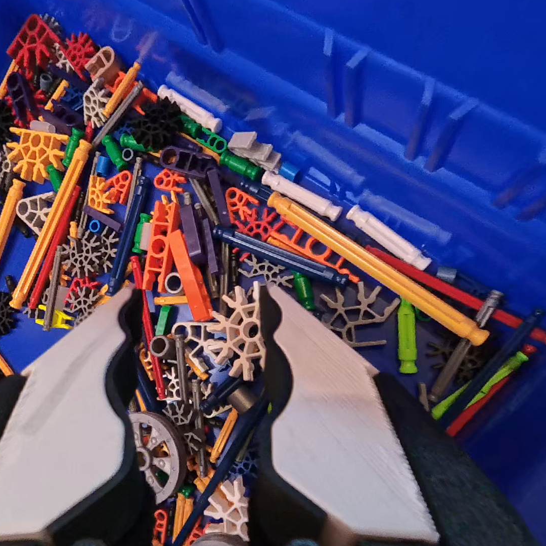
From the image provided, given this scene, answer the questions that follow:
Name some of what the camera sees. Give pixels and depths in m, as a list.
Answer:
- long yellow rod (379, 268): 0.150 m
- orange strip (190, 273): 0.163 m
- grey wheel (158, 451): 0.160 m
- dark blue rod (216, 472): 0.150 m
- beige snowflake connector (240, 333): 0.158 m

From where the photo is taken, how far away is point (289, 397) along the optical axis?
0.280 ft

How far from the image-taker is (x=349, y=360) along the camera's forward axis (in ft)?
0.329

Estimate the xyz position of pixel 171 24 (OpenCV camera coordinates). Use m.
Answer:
(-0.033, -0.074, 0.134)

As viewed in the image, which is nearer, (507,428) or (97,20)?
(507,428)

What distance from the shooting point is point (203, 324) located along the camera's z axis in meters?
0.164

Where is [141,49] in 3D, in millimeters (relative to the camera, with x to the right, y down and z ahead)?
(-52, -82, 162)

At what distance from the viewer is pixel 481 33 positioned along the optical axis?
76mm

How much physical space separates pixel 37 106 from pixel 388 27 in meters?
0.178

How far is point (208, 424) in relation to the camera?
16.2 cm

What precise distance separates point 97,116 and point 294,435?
0.567 ft

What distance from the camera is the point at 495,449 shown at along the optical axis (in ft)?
0.399

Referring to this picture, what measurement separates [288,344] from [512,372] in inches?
3.33

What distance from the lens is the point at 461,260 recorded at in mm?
147

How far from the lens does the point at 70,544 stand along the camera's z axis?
53 mm

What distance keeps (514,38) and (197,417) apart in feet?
0.473
